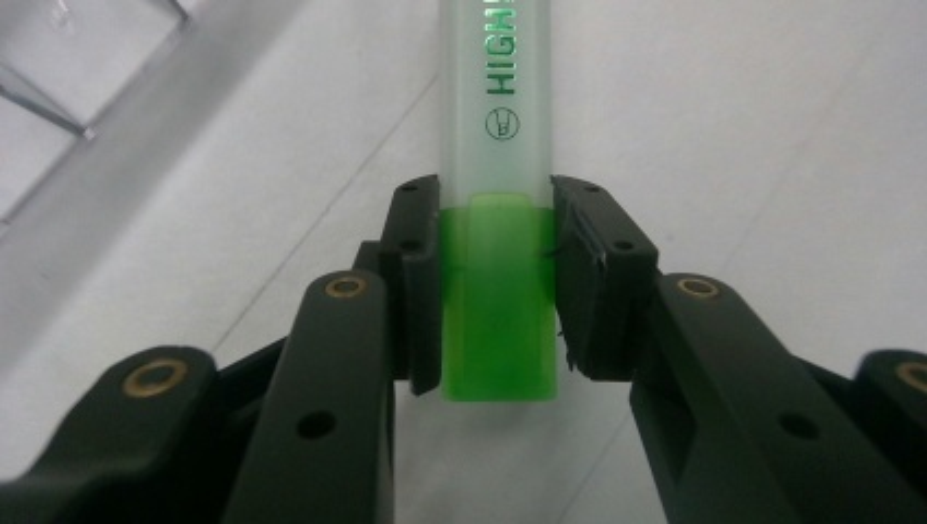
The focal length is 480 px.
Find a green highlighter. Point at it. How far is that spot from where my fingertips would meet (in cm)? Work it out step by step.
Where the fingertips would meet: at (484, 241), depth ≈ 10.8 cm
Green highlighter: at (497, 164), depth ≈ 9.2 cm
Forward = object depth − fingertip depth = 9.2 − 10.8 = -1.6 cm
Right of the fingertips ≈ 0.2 cm
Down from the fingertips ≈ -1.4 cm
Total distance = √(forward² + right² + down²) = √((-1.6)² + 0.2² + (-1.4)²) = 2.1 cm
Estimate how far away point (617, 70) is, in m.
0.13
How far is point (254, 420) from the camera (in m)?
0.07
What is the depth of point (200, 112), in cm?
12.9
